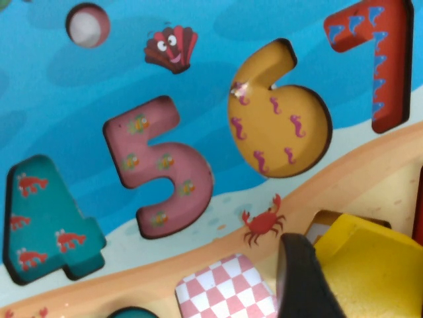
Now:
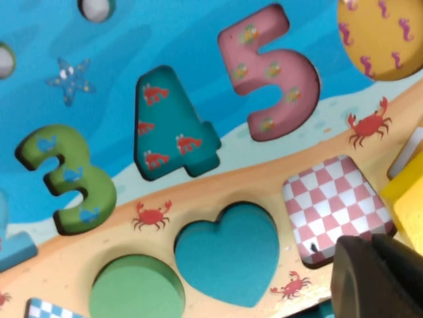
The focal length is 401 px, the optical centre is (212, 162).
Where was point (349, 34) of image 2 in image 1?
[242, 128]
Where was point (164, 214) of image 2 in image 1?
out of view
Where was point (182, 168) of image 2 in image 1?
[62, 269]
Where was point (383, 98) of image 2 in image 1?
[276, 195]
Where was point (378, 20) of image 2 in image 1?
[270, 115]
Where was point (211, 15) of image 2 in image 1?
[95, 105]
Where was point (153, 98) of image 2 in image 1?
[29, 189]
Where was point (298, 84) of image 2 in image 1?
[191, 178]
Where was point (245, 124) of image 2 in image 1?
[134, 220]
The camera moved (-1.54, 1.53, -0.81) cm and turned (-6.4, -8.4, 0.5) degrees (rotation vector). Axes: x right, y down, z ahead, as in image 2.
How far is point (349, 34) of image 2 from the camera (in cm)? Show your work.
Same point in image 1: (242, 128)
Lens distortion: small
With the camera's turn undone = (242, 128) rotated by (6.4, 8.4, -0.5) degrees = (303, 80)
Disparity in x = 303 - 349 = -46 px
Pixels from centre = 303 - 212 = 91 px
Depth = (focal length × move right - pixels from centre × move ahead) / disparity = (401 × (-1.54) - 91 × (-0.81)) / (-46) = (-617.54 - (-73.71)) / (-46) = -543.83 / (-46) = 11.8 cm
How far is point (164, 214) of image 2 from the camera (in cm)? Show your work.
Same point in image 1: out of view, so can't triangulate
Depth by eye ≈ 13.4 cm
